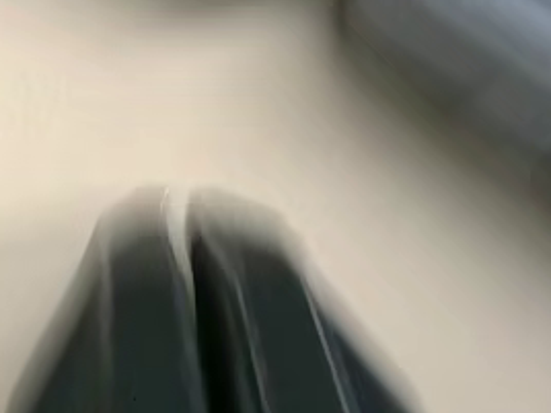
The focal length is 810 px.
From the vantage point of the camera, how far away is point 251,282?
0.228 ft

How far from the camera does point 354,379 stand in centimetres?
6.5

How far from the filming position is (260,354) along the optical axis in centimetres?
6.4

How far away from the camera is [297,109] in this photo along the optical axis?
0.423ft
